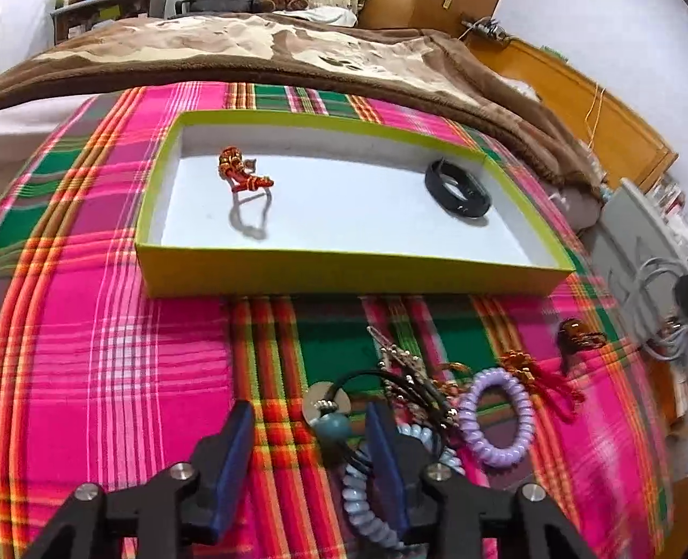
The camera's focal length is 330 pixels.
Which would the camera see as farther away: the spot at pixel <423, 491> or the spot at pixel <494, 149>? spot at pixel <494, 149>
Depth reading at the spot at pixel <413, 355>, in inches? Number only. 6.2
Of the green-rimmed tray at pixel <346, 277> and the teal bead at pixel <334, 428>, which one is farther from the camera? green-rimmed tray
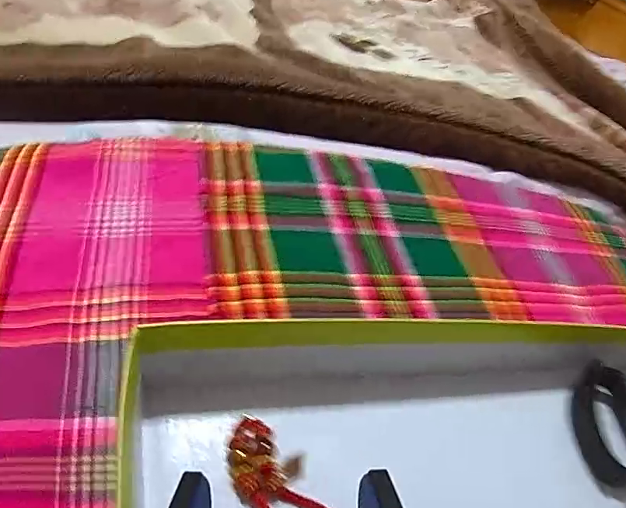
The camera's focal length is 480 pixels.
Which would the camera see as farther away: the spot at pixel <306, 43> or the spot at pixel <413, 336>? spot at pixel <306, 43>
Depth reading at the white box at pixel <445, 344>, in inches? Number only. 7.4
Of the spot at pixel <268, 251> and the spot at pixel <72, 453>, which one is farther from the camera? spot at pixel <268, 251>
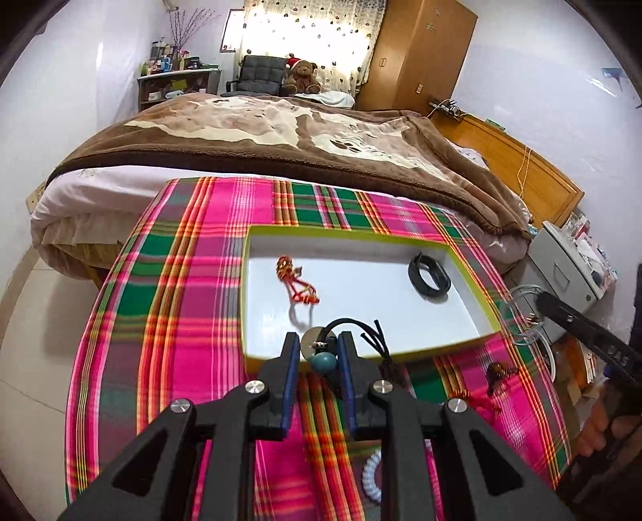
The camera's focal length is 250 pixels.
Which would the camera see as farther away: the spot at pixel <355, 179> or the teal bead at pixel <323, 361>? spot at pixel <355, 179>
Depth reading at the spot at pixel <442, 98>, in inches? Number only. 59.9
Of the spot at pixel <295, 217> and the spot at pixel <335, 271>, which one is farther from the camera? spot at pixel <295, 217>
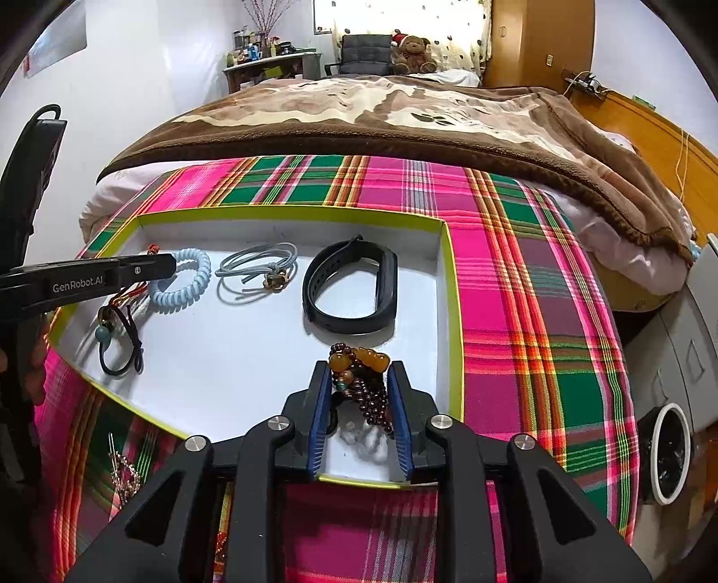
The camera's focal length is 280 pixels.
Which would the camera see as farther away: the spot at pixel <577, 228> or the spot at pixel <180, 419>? spot at pixel <577, 228>
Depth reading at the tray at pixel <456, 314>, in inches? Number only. 4.8
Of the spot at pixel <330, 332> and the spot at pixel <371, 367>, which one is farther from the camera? spot at pixel <330, 332>
